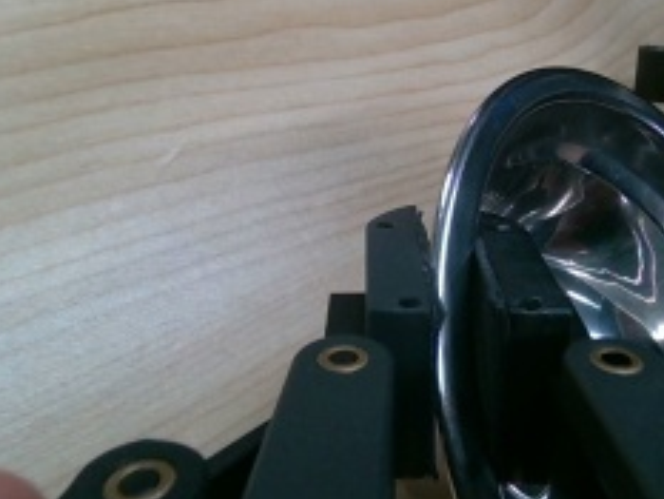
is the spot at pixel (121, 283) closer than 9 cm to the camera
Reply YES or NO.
NO
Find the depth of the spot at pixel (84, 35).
Approximately 15.9 cm
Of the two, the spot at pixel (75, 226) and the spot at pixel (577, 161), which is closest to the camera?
The spot at pixel (75, 226)
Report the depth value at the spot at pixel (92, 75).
Approximately 15.4 cm
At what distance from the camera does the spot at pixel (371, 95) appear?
Approximately 19.6 cm
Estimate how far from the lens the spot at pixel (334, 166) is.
Approximately 17.6 cm
